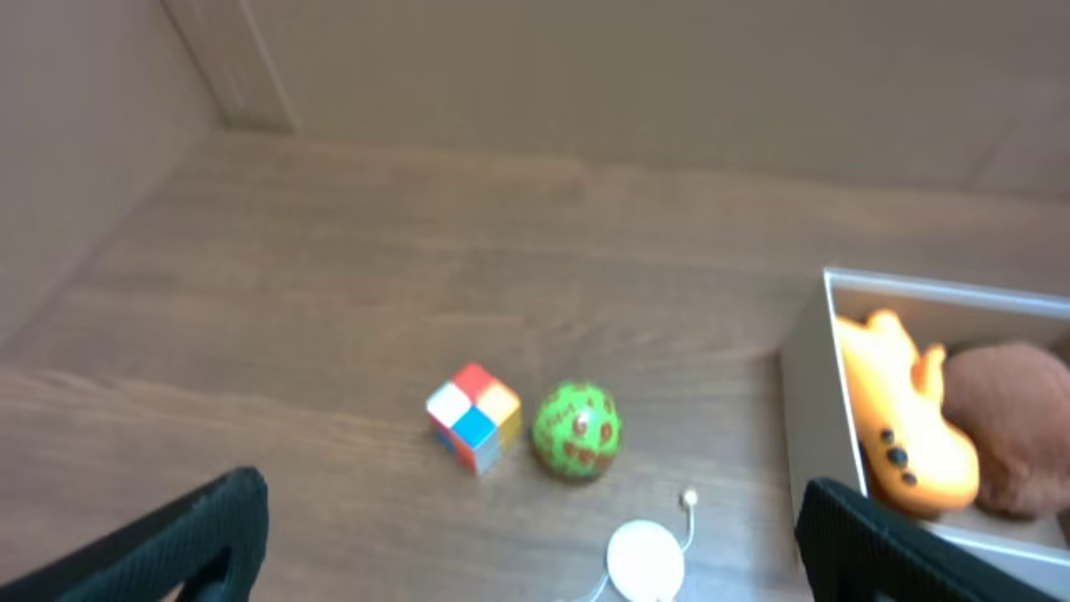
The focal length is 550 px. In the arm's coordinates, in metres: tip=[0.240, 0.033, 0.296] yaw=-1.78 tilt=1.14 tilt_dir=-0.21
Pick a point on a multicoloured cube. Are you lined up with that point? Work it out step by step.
Multicoloured cube: at (473, 408)
Where the gripper would land if lowered straight down: below the image
Offset right in the image: about -0.046 m
Offset up in the image: about 0.158 m
Image right, in the arm's axes = (cos(yaw), sin(yaw)) = (cos(-1.78), sin(-1.78)) = (-0.208, -0.978)
Image up, in the arm's axes = (-sin(yaw), cos(yaw)) = (0.978, -0.208)
Move = offset right * image right + offset up * image up = -0.046 * (-0.208, -0.978) + 0.158 * (0.978, -0.208) = (0.164, 0.012) m
New position = tip + move = (0.240, 0.033) + (0.164, 0.012) = (0.404, 0.045) m
Length of the move = sqrt(0.164^2 + 0.012^2) = 0.164 m
Lined up (within 0.02 m)? 0.164 >= 0.02, so no
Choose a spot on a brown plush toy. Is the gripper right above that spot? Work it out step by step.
Brown plush toy: at (1005, 378)
Where the gripper would land if lowered straight down: below the image
Offset right in the image: about 0.324 m
Offset up in the image: about 0.163 m
Image right, in the arm's axes = (cos(yaw), sin(yaw)) = (cos(-1.78), sin(-1.78)) = (-0.208, -0.978)
Image up, in the arm's axes = (-sin(yaw), cos(yaw)) = (0.978, -0.208)
Move = offset right * image right + offset up * image up = 0.324 * (-0.208, -0.978) + 0.163 * (0.978, -0.208) = (0.092, -0.351) m
New position = tip + move = (0.240, 0.033) + (0.092, -0.351) = (0.332, -0.318) m
Length of the move = sqrt(0.092^2 + (-0.351)^2) = 0.363 m
Lined up (within 0.02 m)? 0.363 >= 0.02, so no
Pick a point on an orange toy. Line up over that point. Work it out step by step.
Orange toy: at (920, 450)
Where the gripper would land if lowered straight down: below the image
Offset right in the image: about 0.258 m
Offset up in the image: about 0.120 m
Image right, in the arm's axes = (cos(yaw), sin(yaw)) = (cos(-1.78), sin(-1.78)) = (-0.208, -0.978)
Image up, in the arm's axes = (-sin(yaw), cos(yaw)) = (0.978, -0.208)
Move = offset right * image right + offset up * image up = 0.258 * (-0.208, -0.978) + 0.120 * (0.978, -0.208) = (0.064, -0.277) m
New position = tip + move = (0.240, 0.033) + (0.064, -0.277) = (0.304, -0.244) m
Length of the move = sqrt(0.064^2 + (-0.277)^2) = 0.284 m
Lined up already (within 0.02 m)? 0.284 >= 0.02, so no
